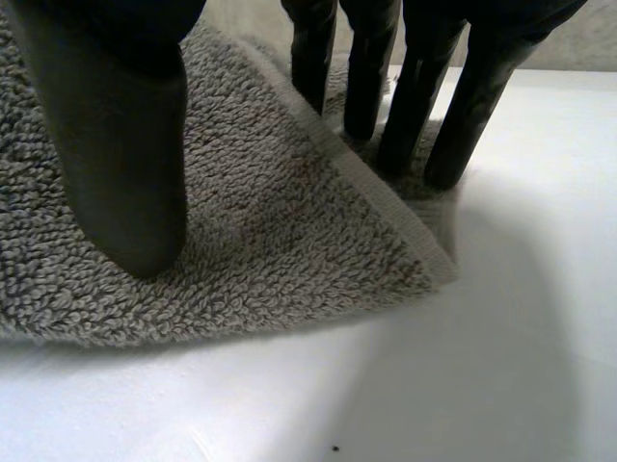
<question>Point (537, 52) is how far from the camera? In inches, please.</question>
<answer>approximately 20.2 in</answer>
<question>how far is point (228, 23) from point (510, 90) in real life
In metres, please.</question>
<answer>approximately 0.599 m</answer>
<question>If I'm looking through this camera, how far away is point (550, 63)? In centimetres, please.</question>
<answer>approximately 51.0 cm</answer>
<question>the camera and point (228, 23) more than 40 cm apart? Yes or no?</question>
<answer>yes</answer>
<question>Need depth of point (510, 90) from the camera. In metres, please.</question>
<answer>approximately 0.443 m</answer>
